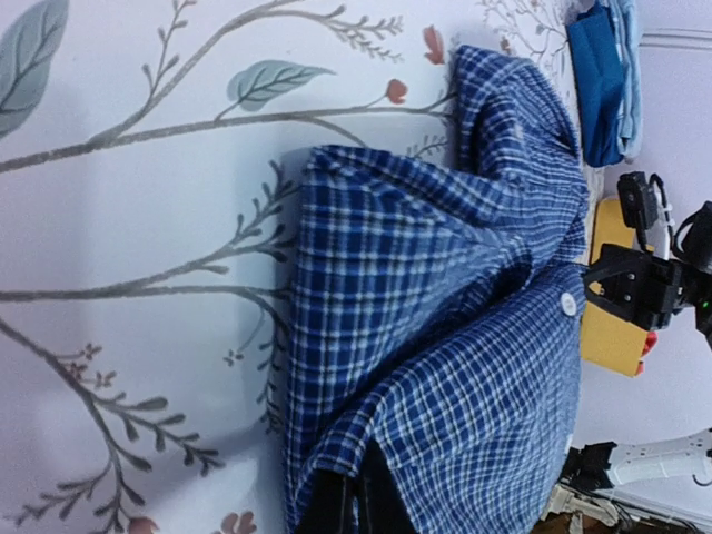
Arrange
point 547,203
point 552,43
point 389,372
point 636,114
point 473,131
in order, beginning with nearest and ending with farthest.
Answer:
point 389,372, point 473,131, point 547,203, point 552,43, point 636,114

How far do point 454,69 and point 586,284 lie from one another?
0.841 feet

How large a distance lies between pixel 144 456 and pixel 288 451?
0.039m

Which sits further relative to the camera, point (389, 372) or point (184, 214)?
point (389, 372)

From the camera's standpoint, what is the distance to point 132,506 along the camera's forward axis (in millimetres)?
66

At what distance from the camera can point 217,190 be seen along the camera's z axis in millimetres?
74

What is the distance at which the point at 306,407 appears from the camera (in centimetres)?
9.0

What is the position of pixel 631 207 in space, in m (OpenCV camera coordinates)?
(0.268, -0.053, 0.295)

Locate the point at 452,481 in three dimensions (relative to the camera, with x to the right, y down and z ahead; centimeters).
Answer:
(3.7, 8.2, 12.2)

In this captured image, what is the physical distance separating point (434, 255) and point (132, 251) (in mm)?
71

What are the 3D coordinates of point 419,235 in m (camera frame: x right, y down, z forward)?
(0.016, -0.007, 0.091)

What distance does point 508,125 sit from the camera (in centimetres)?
12.4

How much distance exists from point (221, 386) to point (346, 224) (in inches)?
1.88

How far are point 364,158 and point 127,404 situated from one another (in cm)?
7.7

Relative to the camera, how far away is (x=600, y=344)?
51.9 cm

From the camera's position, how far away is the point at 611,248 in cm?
32.3

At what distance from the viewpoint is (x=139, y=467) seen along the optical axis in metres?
0.068

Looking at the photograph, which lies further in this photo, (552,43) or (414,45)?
(552,43)

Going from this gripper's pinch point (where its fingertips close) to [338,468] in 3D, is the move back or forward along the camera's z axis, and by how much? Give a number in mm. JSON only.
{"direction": "back", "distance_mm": 18}

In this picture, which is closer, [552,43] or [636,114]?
[552,43]

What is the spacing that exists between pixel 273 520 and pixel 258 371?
2.27 inches

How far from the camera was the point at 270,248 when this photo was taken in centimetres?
8.7

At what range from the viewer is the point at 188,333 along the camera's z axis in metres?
0.075

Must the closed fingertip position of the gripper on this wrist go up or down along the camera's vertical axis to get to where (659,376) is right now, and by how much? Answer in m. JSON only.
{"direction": "down", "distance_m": 0.191}

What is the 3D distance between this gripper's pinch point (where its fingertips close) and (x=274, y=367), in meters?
0.032

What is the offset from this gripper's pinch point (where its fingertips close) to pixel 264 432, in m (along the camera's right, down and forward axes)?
(-0.024, -0.006, 0.001)

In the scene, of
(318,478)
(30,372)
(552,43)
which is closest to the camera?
(30,372)
